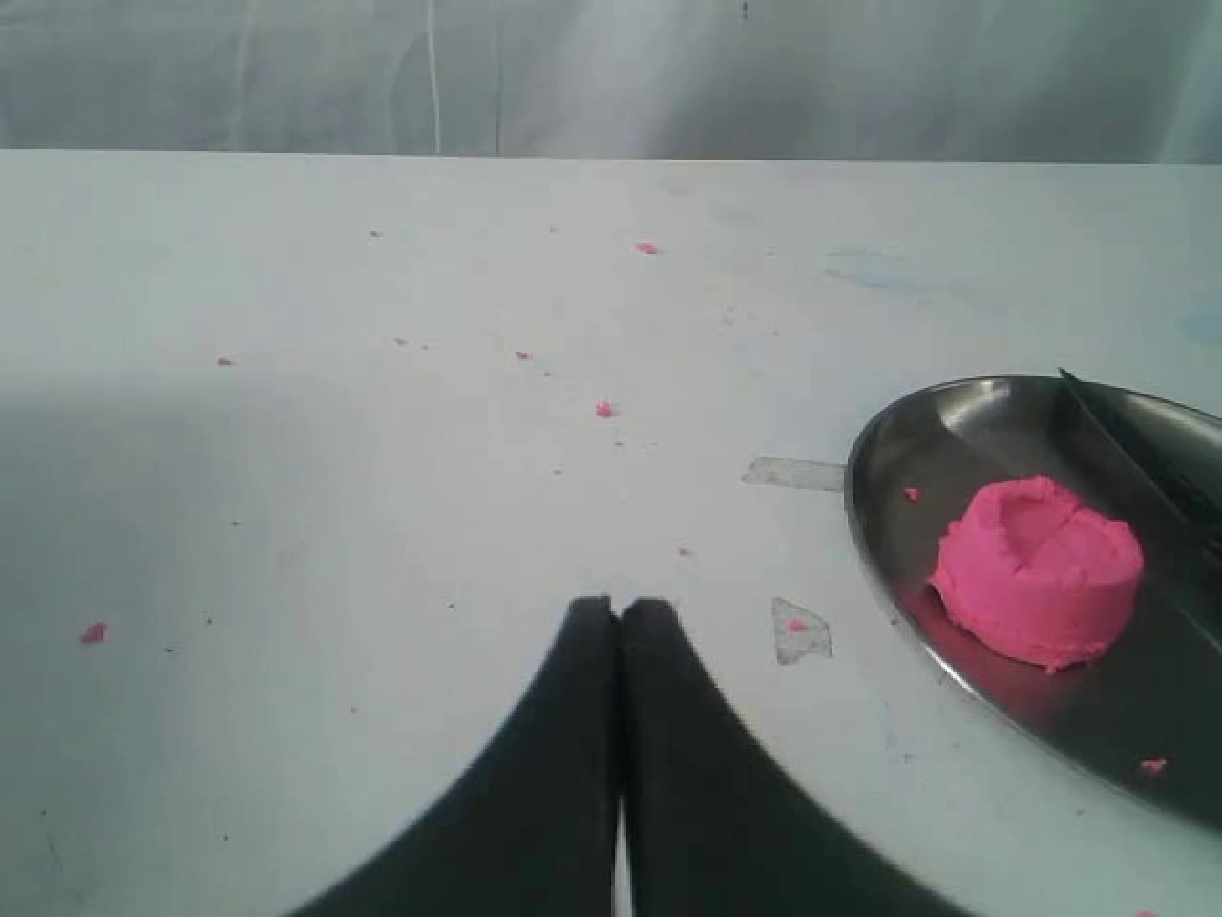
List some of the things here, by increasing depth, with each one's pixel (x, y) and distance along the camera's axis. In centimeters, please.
pink round dough: [1041, 577]; 32.7 cm
dark metal pan: [1144, 719]; 32.7 cm

